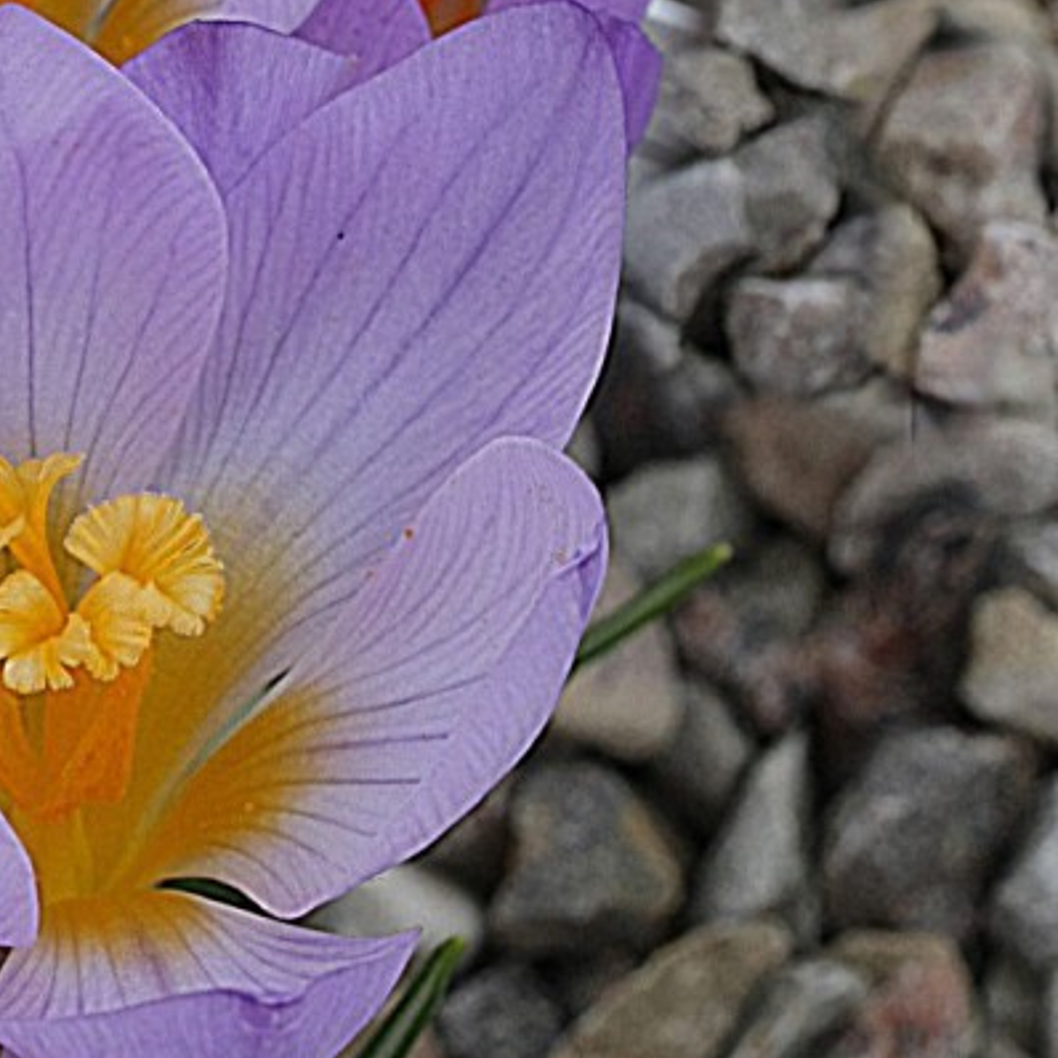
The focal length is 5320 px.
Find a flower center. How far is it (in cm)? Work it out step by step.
Pixel: (59, 628)
Opposite edges: (57, 455), (67, 812)
Apparent size = sqrt((67 - 57)**2 + (812 - 455)**2) = 357 px
Real size ~ 1.7 cm
Distance from the camera = focal length * real size / apparent size = 5320 * 1.7 / 357 = 25.3 cm
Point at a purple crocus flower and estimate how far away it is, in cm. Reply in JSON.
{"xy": [91, 501], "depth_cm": 26.5}
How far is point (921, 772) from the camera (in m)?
0.387
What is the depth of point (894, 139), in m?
0.314
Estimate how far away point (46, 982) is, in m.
0.245
